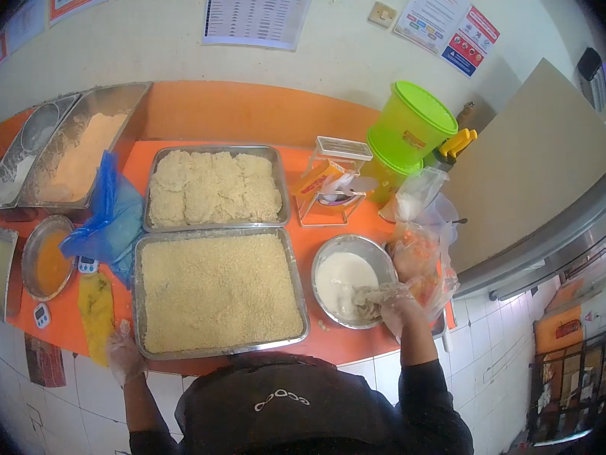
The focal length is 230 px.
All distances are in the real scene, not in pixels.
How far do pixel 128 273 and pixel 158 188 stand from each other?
0.738ft

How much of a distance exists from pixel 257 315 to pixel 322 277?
19.2 centimetres

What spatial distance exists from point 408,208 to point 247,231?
1.601 feet

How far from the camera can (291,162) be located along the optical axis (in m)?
0.83

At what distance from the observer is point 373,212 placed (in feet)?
2.42

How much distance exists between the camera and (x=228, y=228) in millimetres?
528

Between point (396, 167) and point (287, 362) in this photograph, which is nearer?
point (287, 362)

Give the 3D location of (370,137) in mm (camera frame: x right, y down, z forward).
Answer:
(196, -258, 615)

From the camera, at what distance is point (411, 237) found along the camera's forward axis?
1.925ft

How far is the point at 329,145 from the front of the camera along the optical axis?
1.714 ft

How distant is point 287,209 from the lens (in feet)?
1.99

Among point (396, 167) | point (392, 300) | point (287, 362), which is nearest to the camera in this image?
point (287, 362)

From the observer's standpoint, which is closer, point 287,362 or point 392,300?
point 287,362

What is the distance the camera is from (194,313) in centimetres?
44.7

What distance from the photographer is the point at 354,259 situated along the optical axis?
1.993ft

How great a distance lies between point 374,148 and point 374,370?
1350 mm

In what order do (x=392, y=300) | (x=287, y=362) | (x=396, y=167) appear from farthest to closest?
(x=396, y=167), (x=392, y=300), (x=287, y=362)

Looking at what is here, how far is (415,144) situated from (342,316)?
470mm

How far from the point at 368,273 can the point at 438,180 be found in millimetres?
344

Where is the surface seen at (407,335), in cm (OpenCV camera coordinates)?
(21.7, 22.1, 40.7)

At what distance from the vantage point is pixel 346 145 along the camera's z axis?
54.2cm

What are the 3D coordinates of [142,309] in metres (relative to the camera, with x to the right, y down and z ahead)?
(-0.348, 0.178, 0.394)
